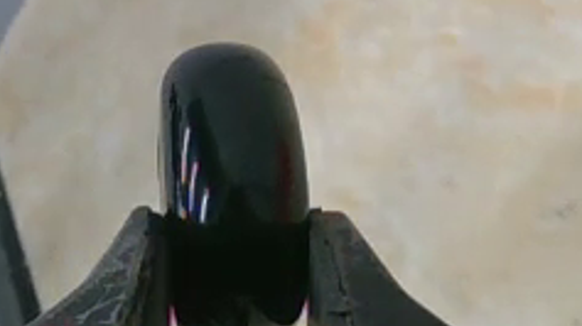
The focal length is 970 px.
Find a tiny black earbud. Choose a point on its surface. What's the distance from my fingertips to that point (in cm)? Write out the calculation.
Where the fingertips would meet: pixel (255, 231), depth ≈ 14.9 cm
Tiny black earbud: pixel (234, 165), depth ≈ 13.0 cm
Ahead = object depth - fingertip depth = 13.0 - 14.9 = -1.9 cm
Right of the fingertips ≈ -0.2 cm
Down from the fingertips ≈ -1.1 cm
Distance = √(ahead² + right² + down²) = √((-1.9)² + (-0.2)² + (-1.1)²) = 2.2 cm
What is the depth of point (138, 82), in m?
0.53
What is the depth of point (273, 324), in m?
0.14
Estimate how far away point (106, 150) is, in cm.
52.9
